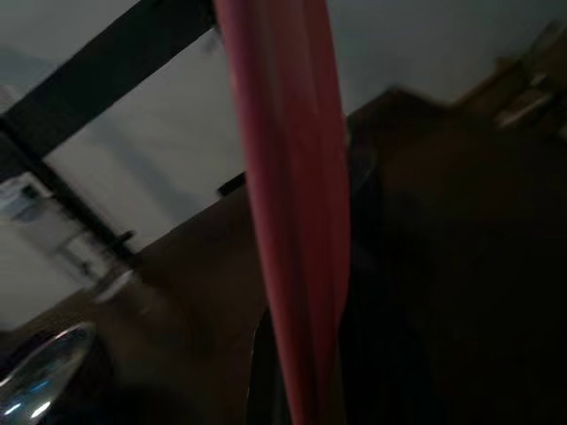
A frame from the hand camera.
### Quick one: depth of the point at x=60, y=354?
Options: 1803mm | 391mm | 3871mm | 840mm
391mm

### What's the distance between the point at x=313, y=128 and the point at x=289, y=191?
Options: 18mm | 35mm
18mm

### Not the pixel distance, the real one: how far is the point at x=143, y=274 from the point at x=313, y=160?
Options: 1838mm | 1040mm | 588mm
588mm

### Along the viewing direction, how far away is the point at x=285, y=135?
Options: 42mm | 64mm
64mm

### For this photo, is the point at x=143, y=274 or the point at x=313, y=160 closer to the camera?
Options: the point at x=143, y=274 | the point at x=313, y=160
the point at x=313, y=160

